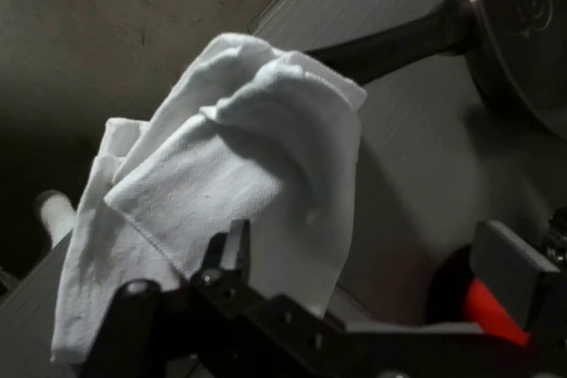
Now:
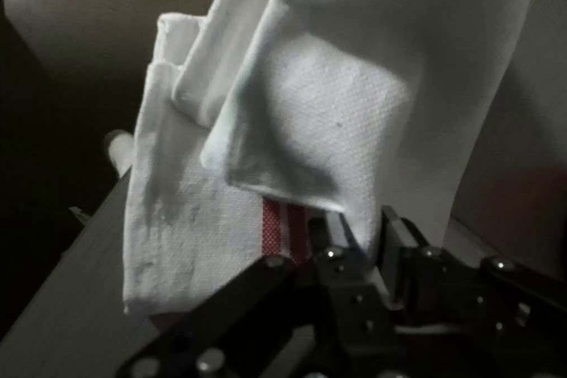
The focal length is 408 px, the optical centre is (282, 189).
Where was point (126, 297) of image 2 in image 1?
[54, 347]
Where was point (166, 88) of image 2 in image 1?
[108, 174]
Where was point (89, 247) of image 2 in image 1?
[24, 302]
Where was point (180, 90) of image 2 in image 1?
[119, 177]
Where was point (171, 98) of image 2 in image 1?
[111, 182]
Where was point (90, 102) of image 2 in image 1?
[23, 157]
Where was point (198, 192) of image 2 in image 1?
[126, 258]
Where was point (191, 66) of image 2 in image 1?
[131, 160]
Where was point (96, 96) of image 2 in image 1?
[29, 152]
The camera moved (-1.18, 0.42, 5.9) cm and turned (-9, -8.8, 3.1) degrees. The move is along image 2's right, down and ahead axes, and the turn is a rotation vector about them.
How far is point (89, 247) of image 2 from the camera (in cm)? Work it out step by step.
In image 1: (24, 302)
Lens distortion: small
Without the rotation = (24, 302) rotated by (9, 8.8, -3.1) degrees = (115, 240)
Disparity in x = 115 - 89 = 26 px
Pixels from centre = 115 - 282 = -167 px
Depth = (focal length · move right - pixels from centre · move ahead) / disparity = (408 · (-1.18) - (-167) · 5.9) / 26 = (-481.44 - (-985.3)) / 26 = 503.86 / 26 = 19.4 cm
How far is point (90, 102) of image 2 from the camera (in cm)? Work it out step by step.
In image 1: (23, 157)
Lens distortion: small
Without the rotation = (23, 157) rotated by (9, 8.8, -3.1) degrees = (96, 108)
Disparity in x = 96 - 90 = 6 px, too small to triangulate
Depth ≈ 98.7 cm
